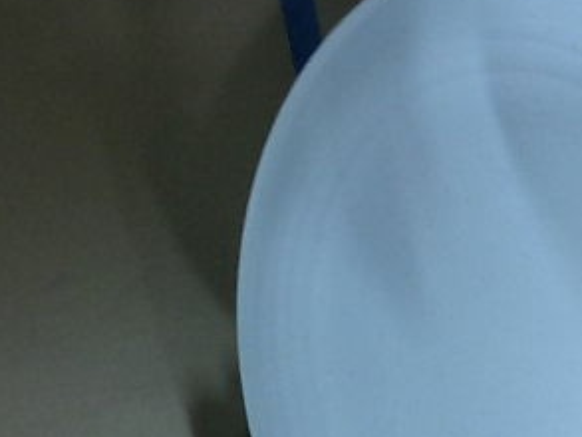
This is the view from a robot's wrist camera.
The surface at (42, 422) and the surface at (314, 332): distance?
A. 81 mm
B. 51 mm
A. 81 mm
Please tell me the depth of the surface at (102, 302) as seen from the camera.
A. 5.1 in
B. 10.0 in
B. 10.0 in
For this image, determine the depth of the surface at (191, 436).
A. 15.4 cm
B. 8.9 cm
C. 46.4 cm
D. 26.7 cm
D. 26.7 cm
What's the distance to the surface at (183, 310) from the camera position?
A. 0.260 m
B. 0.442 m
A. 0.260 m
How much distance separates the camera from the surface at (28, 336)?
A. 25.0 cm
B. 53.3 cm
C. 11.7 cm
A. 25.0 cm
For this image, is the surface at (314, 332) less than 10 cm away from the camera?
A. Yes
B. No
B. No
